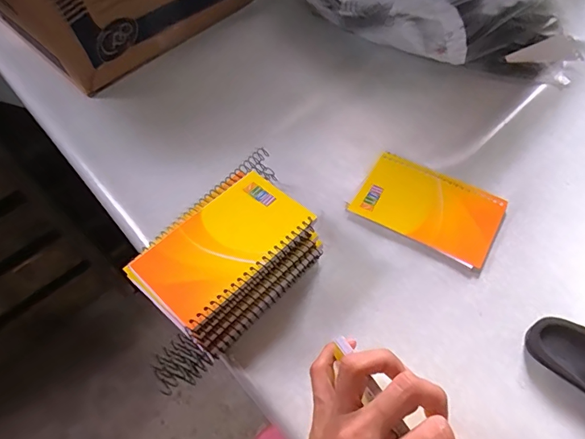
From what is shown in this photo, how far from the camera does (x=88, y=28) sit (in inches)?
20.18

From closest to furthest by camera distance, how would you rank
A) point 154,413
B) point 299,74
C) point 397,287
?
point 397,287 → point 299,74 → point 154,413

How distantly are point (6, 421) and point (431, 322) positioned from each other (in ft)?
4.188

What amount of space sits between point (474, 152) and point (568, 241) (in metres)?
0.133

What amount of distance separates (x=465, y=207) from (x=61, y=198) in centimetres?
103.9

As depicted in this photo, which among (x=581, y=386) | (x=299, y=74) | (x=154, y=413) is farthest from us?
(x=154, y=413)

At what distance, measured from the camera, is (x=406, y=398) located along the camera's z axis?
230 mm

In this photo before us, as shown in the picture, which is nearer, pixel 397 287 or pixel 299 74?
pixel 397 287

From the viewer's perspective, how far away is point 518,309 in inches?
13.78

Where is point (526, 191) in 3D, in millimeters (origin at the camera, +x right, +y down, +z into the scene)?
(232, -28, 412)

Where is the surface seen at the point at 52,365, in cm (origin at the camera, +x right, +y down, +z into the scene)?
(-63.2, 38.6, 118.8)

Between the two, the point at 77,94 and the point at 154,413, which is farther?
the point at 154,413

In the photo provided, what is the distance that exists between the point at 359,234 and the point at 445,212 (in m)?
0.084

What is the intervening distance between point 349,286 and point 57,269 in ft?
3.500

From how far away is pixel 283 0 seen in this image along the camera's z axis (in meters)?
0.590

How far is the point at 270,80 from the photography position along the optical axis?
1.734 ft

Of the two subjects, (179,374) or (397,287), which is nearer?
(179,374)

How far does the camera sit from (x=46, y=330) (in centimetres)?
122.0

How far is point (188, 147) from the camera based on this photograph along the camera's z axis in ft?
1.868

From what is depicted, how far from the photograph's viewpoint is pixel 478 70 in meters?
0.503

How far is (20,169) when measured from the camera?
1057mm

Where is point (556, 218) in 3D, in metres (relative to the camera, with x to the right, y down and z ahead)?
(0.250, -0.001, 0.392)

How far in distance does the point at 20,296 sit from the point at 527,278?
1238 millimetres
